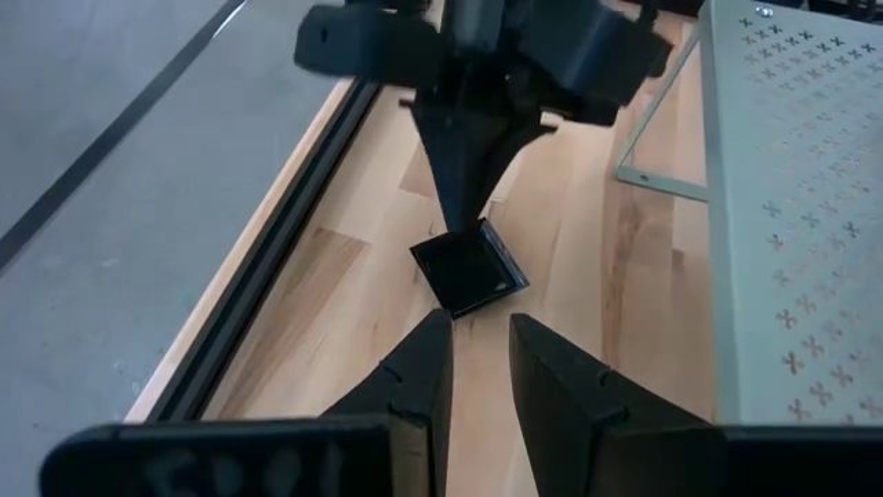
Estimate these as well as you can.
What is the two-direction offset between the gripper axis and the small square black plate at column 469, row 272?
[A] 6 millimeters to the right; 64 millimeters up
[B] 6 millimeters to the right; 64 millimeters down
B
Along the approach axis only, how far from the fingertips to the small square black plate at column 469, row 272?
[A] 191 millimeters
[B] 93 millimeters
A
